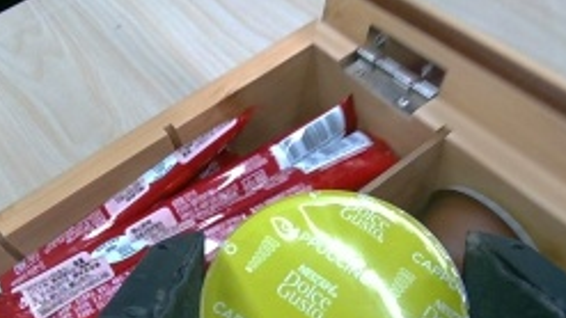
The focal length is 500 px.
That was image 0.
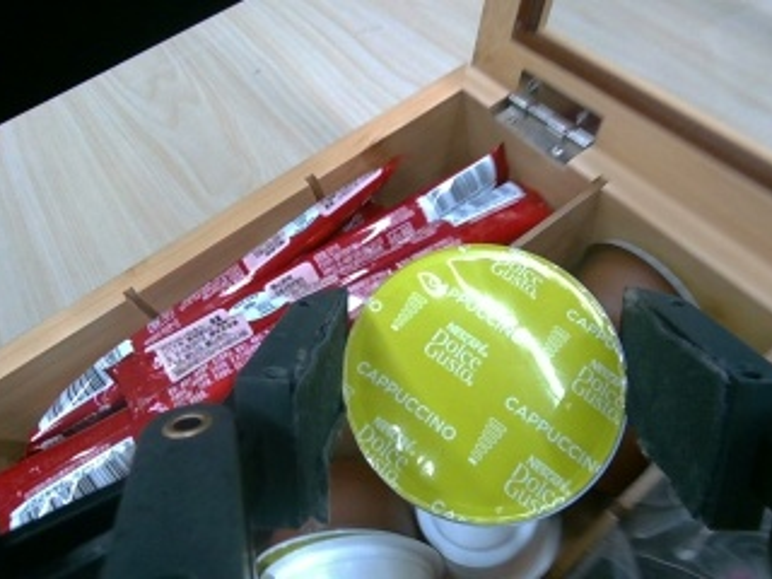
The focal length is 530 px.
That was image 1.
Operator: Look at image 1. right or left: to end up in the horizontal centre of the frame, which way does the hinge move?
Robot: left
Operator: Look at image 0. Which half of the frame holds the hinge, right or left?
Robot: right
